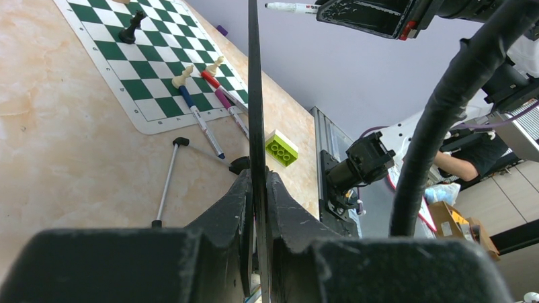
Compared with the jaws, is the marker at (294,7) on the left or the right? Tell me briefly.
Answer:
Right.
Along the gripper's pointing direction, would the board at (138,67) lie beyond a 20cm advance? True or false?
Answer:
true
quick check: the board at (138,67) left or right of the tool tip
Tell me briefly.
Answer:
I'd say left.
